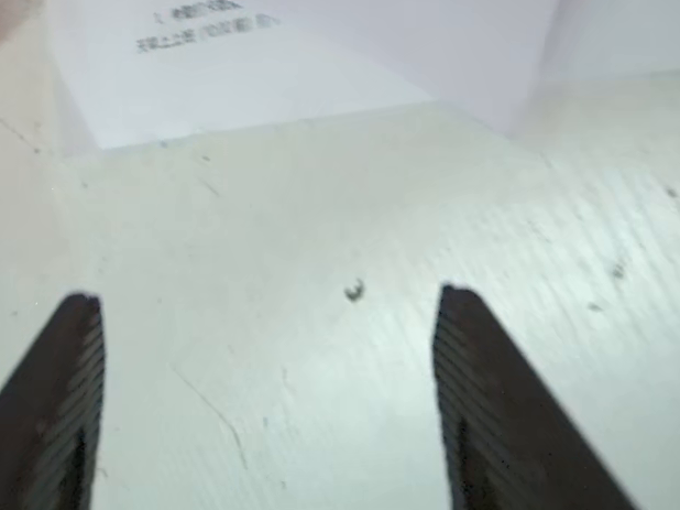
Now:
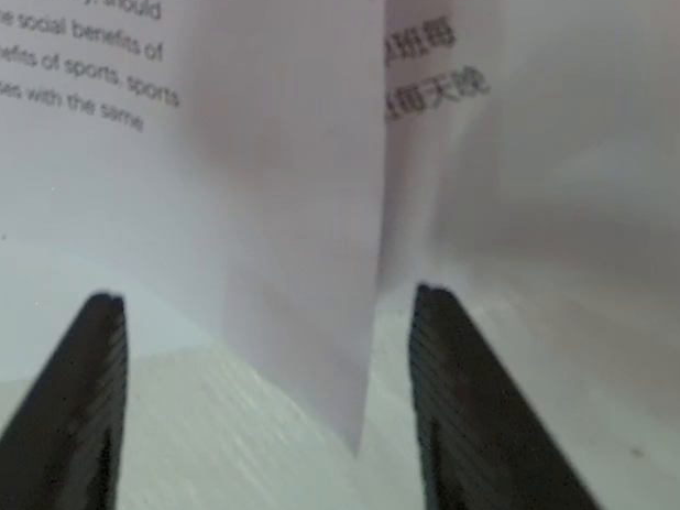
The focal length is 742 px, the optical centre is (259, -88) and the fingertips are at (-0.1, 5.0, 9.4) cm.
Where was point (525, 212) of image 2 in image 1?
[634, 25]
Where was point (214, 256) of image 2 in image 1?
[430, 40]
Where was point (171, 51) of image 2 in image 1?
out of view
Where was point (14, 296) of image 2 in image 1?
[272, 63]
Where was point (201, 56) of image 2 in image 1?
out of view
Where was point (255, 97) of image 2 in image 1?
out of view
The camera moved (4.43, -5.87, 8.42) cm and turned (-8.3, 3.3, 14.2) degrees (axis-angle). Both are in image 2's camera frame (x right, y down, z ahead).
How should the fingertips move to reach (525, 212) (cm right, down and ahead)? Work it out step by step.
Same point in image 1: (634, 25)
Lens distortion: small
Corrected for the turn = (634, 25) rotated by (8.3, -3.3, -14.2) degrees = (584, -171)
Disparity in y = -171 - 212 = -383 px
Pixels from centre = -171 - (-88) = -83 px
Depth = (focal length * move down - pixels from centre * move ahead) / disparity = (742 * (-5.87) - (-83) * 8.42) / (-383) = (-4355.54 - (-698.86)) / (-383) = -3656.68 / (-383) = 9.5 cm
Right of the camera: about 3.4 cm
Down from the camera: about 3.6 cm
From the fingertips = (right, down, depth) - fingertips = (3.4, 3.6, 9.5) - (-0.1, 5.0, 9.4) = (3.5, -1.4, 0.1) cm
If I closed now, would that point be between the fingertips? maybe
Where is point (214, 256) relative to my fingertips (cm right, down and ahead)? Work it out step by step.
Same point in image 1: (430, 40)
Lens distortion: small
Corrected for the turn = (430, 40) rotated by (8.3, -3.3, -14.2) degrees = (397, -108)
Disparity in y = -108 - 256 = -364 px
Pixels from centre = -108 - (-88) = -20 px
Depth = (focal length * move down - pixels from centre * move ahead) / disparity = (742 * (-5.87) - (-20) * 8.42) / (-364) = (-4355.54 - (-168.4)) / (-364) = -4187.14 / (-364) = 11.5 cm
Right of the camera: about -0.7 cm
Down from the camera: about 5.0 cm
From the fingertips = (right, down, depth) - fingertips = (-0.7, 5.0, 11.5) - (-0.1, 5.0, 9.4) = (-0.6, 0.0, 2.1) cm
If I closed now, would that point be between the fingertips? no
